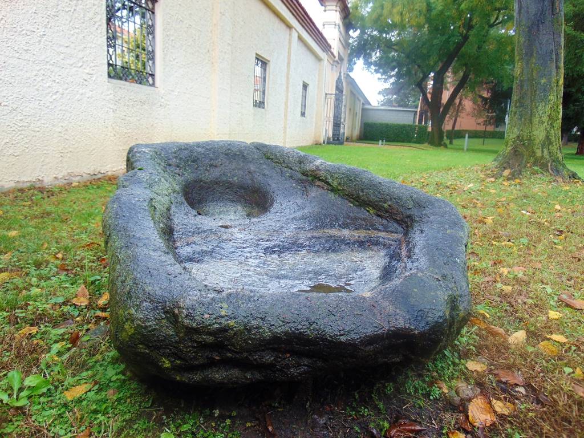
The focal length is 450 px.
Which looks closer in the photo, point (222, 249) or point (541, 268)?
point (222, 249)

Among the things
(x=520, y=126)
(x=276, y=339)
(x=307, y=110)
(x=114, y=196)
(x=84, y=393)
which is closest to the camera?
(x=276, y=339)

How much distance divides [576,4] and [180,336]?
18444 millimetres

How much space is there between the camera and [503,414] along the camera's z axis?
184cm

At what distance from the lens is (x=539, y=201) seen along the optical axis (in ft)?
18.4

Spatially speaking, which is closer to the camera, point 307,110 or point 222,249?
point 222,249

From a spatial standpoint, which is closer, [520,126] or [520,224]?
[520,224]

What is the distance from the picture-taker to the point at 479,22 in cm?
1766

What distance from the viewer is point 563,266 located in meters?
3.48

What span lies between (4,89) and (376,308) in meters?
4.83

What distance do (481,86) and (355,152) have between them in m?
17.6

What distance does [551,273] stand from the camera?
10.9ft

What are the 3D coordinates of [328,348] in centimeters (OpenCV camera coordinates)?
(12, 42, 149)

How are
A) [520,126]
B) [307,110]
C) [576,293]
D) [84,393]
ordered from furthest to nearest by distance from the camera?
1. [307,110]
2. [520,126]
3. [576,293]
4. [84,393]

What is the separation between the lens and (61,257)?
3334mm

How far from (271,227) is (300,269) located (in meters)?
0.61

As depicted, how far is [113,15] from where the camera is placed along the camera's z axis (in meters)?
6.12

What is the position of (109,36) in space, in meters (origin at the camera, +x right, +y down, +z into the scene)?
(-2.45, -2.45, 6.12)

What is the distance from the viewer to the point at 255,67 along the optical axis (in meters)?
11.1

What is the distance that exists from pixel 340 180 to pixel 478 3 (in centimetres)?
1626

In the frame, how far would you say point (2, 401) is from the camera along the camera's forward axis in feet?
5.86

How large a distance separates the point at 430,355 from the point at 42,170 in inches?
205

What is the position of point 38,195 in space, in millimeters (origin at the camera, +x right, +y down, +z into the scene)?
(-2789, -260, 5000)
